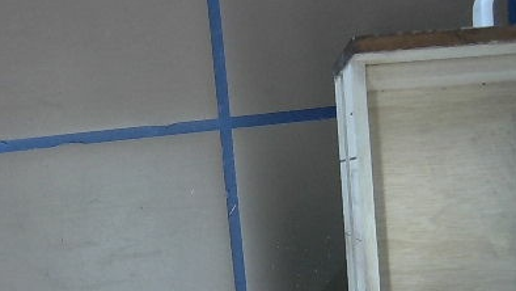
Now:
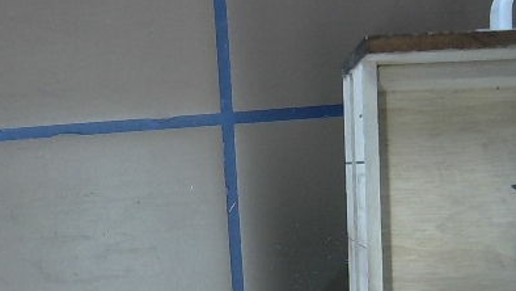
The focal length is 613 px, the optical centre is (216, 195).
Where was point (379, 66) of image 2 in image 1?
[367, 65]
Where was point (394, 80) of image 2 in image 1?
[383, 79]
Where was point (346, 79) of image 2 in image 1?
[337, 80]
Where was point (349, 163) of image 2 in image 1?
[342, 160]
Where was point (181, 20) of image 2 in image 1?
[177, 30]
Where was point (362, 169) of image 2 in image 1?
[354, 165]
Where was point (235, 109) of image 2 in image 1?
[232, 114]
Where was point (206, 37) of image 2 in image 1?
[202, 45]
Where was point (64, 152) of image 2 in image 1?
[68, 161]
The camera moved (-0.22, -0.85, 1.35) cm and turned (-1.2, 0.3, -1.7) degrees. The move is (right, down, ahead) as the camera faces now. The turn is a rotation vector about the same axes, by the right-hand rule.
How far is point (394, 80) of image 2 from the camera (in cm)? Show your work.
In image 1: (383, 79)
Lens distortion: small
Without the rotation = (383, 79) rotated by (1.2, -0.3, 1.7) degrees = (384, 71)
Disparity in x = 384 - 394 = -10 px
Pixels from centre = 384 - 216 = 168 px
Depth = (focal length * move right - pixels from centre * move ahead) / disparity = (613 * (-0.22) - 168 * 1.35) / (-10) = (-134.86 - 226.8) / (-10) = -361.66 / (-10) = 36.2 cm
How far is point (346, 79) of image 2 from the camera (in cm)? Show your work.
In image 1: (337, 80)
Lens distortion: small
Without the rotation = (337, 80) rotated by (1.2, -0.3, 1.7) degrees = (338, 70)
Disparity in y = 70 - 79 = -9 px, too small to triangulate
Estimated depth ≈ 38.9 cm
